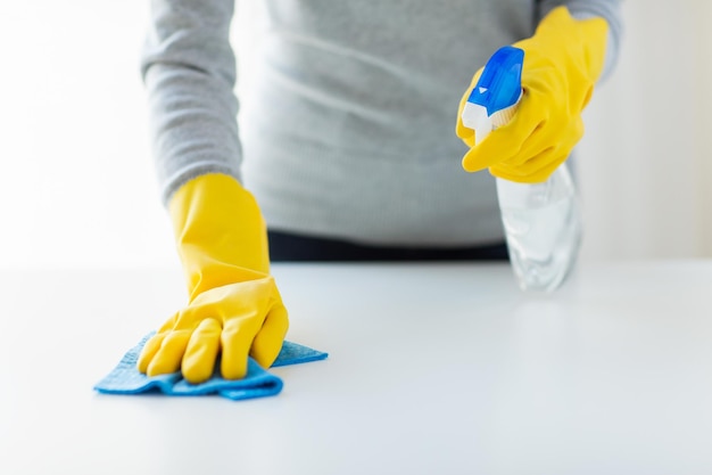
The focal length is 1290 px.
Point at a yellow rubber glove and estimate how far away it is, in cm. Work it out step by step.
Location: (220, 286)
Opposite edges: (208, 377), (224, 177)
Apparent size = sqrt((224 - 208)**2 + (377 - 177)**2) = 201 px
True size ~ 17.2 cm
Depth = focal length * true size / apparent size = 1290 * 17.2 / 201 = 110.4 cm
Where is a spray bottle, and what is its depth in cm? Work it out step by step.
Location: (526, 203)
Opposite edges: (489, 59), (557, 287)
Apparent size = sqrt((557 - 489)**2 + (287 - 59)**2) = 238 px
True size ~ 25.1 cm
Depth = focal length * true size / apparent size = 1290 * 25.1 / 238 = 136.0 cm
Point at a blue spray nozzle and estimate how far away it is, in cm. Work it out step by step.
Location: (499, 81)
Opposite edges: (487, 114), (516, 48)
Apparent size = sqrt((516 - 487)**2 + (114 - 48)**2) = 72 px
True size ~ 6.0 cm
Depth = focal length * true size / apparent size = 1290 * 6.0 / 72 = 107.5 cm
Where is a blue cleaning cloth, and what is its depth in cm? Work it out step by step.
Location: (213, 385)
Opposite edges: (97, 383), (326, 355)
Apparent size = sqrt((326 - 97)**2 + (383 - 355)**2) = 231 px
True size ~ 17.7 cm
Depth = focal length * true size / apparent size = 1290 * 17.7 / 231 = 98.8 cm
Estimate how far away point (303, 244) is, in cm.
169.0
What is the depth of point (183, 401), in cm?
96.8
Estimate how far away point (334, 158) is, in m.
1.632
